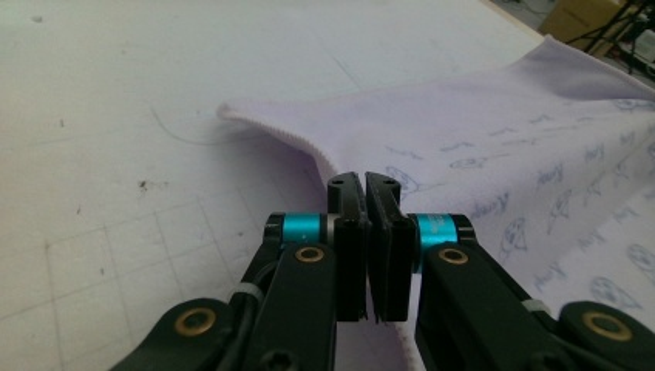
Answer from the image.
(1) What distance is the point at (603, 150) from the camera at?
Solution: around 232 mm
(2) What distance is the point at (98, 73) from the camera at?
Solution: around 197 mm
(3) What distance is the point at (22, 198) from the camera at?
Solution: around 139 mm
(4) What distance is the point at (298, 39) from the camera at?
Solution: around 282 mm
